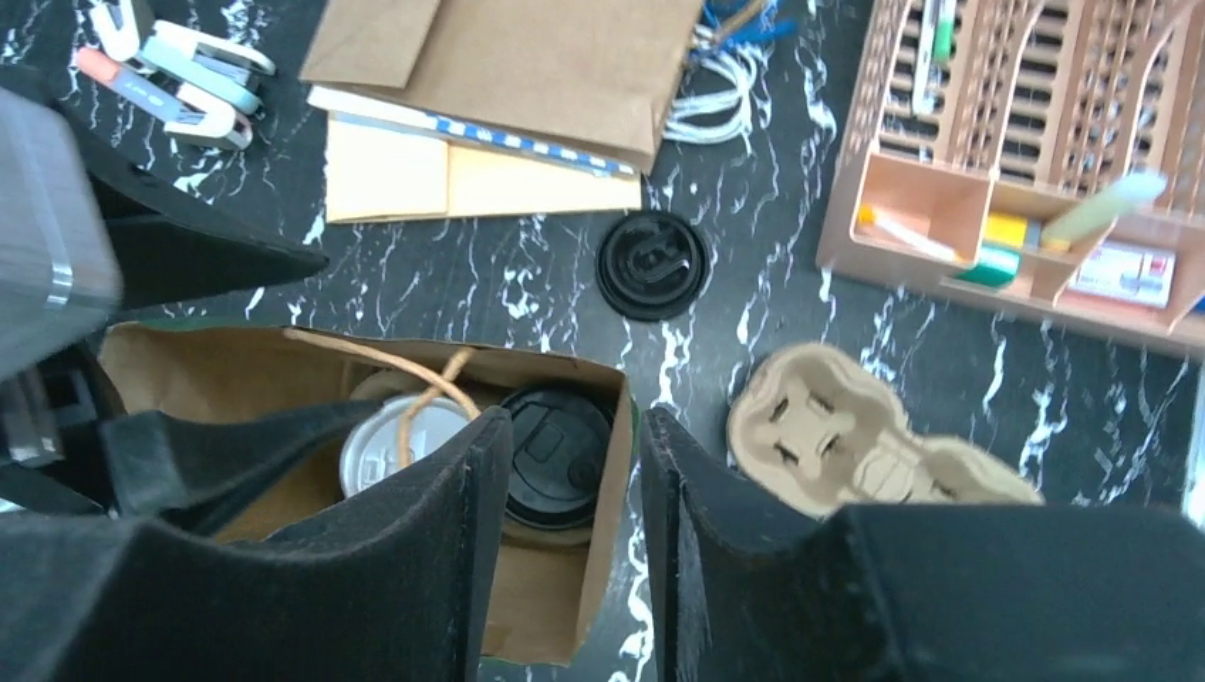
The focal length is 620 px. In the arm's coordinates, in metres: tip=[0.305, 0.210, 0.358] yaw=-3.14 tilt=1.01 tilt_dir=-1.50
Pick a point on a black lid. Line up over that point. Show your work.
Black lid: pixel (654, 263)
Going straight down, the gripper lands at: (636, 425)
Offset right in the image ~ 0.017 m
Offset up in the image ~ 0.123 m
Image right, in the arm's axes = (cos(yaw), sin(yaw)) = (cos(-3.14), sin(-3.14)) = (-1.000, -0.002)
Image up, in the arm's axes = (-sin(yaw), cos(yaw)) = (0.002, -1.000)
Move = offset right * image right + offset up * image up = 0.017 * (-1.000, -0.002) + 0.123 * (0.002, -1.000) = (-0.017, -0.123) m
New position = tip + move = (0.305, 0.210) + (-0.017, -0.123) = (0.288, 0.087) m
Distance to move = sqrt((-0.017)**2 + (-0.123)**2) = 0.124 m
Lined up to begin with (within 0.02 m)? 0.124 >= 0.02, so no
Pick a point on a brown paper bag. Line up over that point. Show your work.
Brown paper bag: pixel (550, 70)
Going straight down, the gripper lands at: (636, 425)
Offset right in the image ~ -0.061 m
Offset up in the image ~ 0.273 m
Image right, in the arm's axes = (cos(yaw), sin(yaw)) = (cos(-3.14), sin(-3.14)) = (-1.000, -0.002)
Image up, in the arm's axes = (-sin(yaw), cos(yaw)) = (0.002, -1.000)
Move = offset right * image right + offset up * image up = -0.061 * (-1.000, -0.002) + 0.273 * (0.002, -1.000) = (0.062, -0.273) m
New position = tip + move = (0.305, 0.210) + (0.062, -0.273) = (0.367, -0.063) m
Distance to move = sqrt(0.062**2 + (-0.273)**2) = 0.280 m
Lined up to begin with (within 0.02 m)? 0.280 >= 0.02, so no
